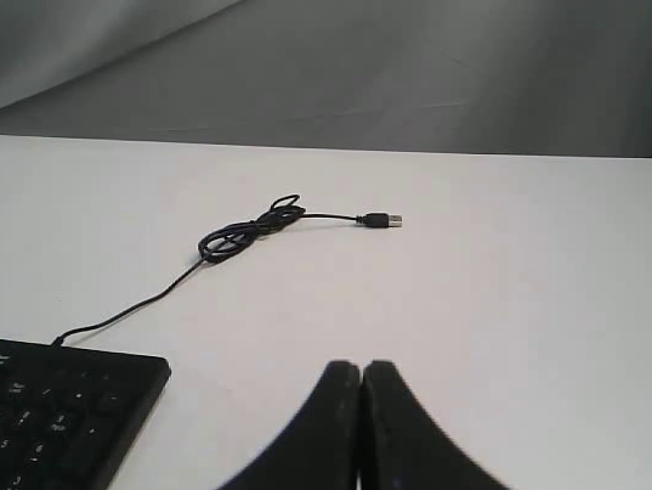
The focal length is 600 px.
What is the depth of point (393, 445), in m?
0.082
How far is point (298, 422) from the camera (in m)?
0.089
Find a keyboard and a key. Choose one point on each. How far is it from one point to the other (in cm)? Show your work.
Keyboard: pixel (55, 414), depth ≈ 32.5 cm
Key: pixel (90, 443), depth ≈ 30.9 cm
Gap across the image ≈ 2.8 cm
Depth gap = 32.5 - 30.9 = 1.6 cm
Distance = √(gap across the image² + depth gap²) = √(2.8² + 1.6²) = 3.2 cm
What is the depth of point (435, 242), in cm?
51.3
